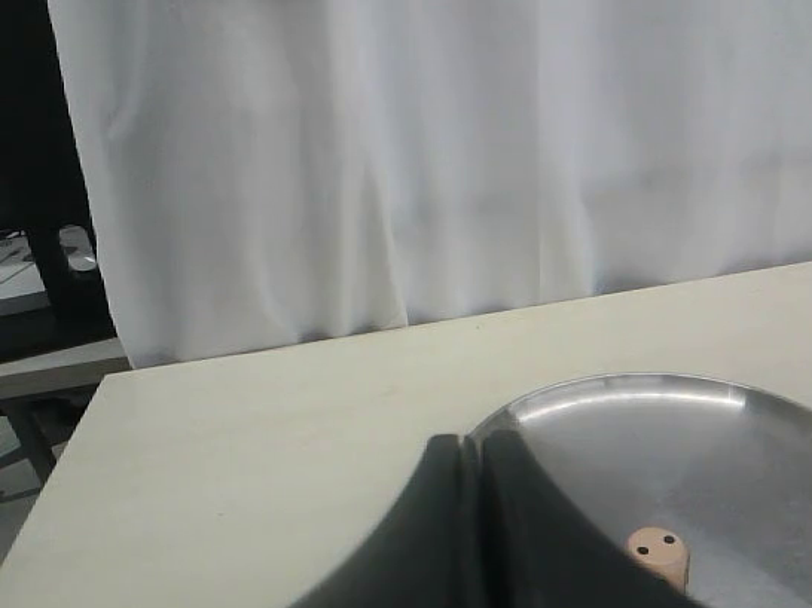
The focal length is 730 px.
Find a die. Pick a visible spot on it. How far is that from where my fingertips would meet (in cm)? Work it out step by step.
Where the fingertips would meet: pixel (483, 518), depth ≈ 12.0 cm
Die: pixel (659, 555), depth ≈ 35.9 cm
Forward = object depth - fingertip depth = 35.9 - 12.0 = 23.9 cm
Right of the fingertips ≈ 8.9 cm
Down from the fingertips ≈ 8.1 cm
Straight-line distance = √(forward² + right² + down²) = √(23.9² + 8.9² + 8.1²) = 26.8 cm
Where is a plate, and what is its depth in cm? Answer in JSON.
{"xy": [772, 492], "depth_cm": 42.7}
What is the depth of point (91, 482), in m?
0.507
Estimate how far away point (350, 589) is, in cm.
7.1
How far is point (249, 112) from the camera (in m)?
0.592
